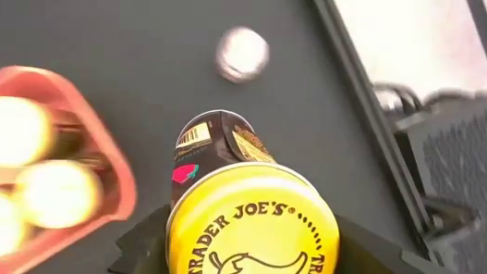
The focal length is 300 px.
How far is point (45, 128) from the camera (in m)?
0.21
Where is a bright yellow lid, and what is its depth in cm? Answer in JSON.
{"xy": [254, 239], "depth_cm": 8.0}
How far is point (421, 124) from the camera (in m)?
0.37
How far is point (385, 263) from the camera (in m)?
0.07
